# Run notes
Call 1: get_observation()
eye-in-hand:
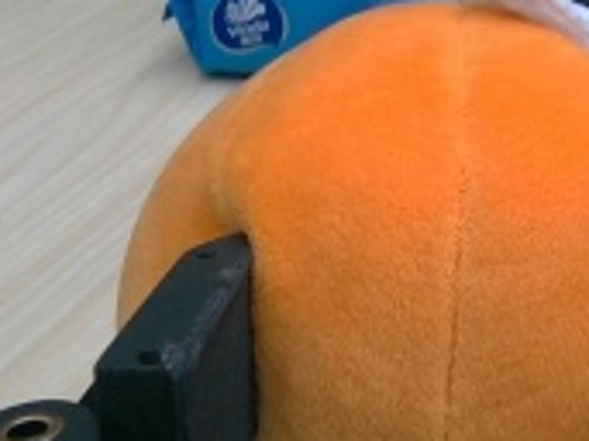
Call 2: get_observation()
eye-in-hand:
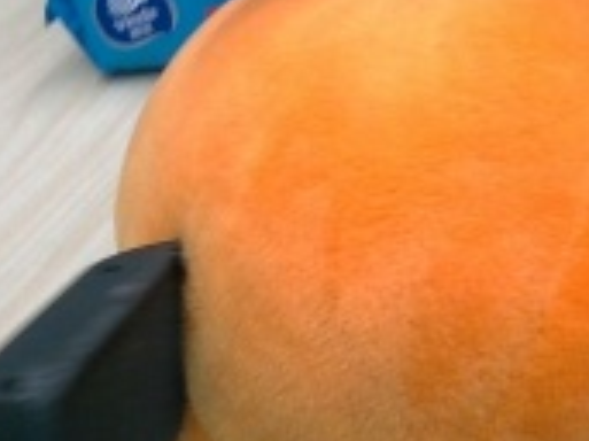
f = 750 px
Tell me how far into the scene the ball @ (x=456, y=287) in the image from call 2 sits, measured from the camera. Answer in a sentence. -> Relative to the camera, the ball @ (x=456, y=287) in the image from call 2 sits at a depth of 72 mm.
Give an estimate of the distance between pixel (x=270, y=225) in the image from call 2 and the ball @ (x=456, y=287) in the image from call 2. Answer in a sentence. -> A string stretched from pixel (x=270, y=225) in the image from call 2 to the ball @ (x=456, y=287) in the image from call 2 would measure 21 mm.
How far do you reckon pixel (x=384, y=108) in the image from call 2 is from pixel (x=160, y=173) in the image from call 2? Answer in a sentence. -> Measured point to point, pixel (x=384, y=108) in the image from call 2 and pixel (x=160, y=173) in the image from call 2 are 32 mm apart.
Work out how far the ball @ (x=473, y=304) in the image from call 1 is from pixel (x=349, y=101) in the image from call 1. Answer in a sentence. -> The estimated distance from pixel (x=349, y=101) in the image from call 1 to the ball @ (x=473, y=304) in the image from call 1 is 29 mm.
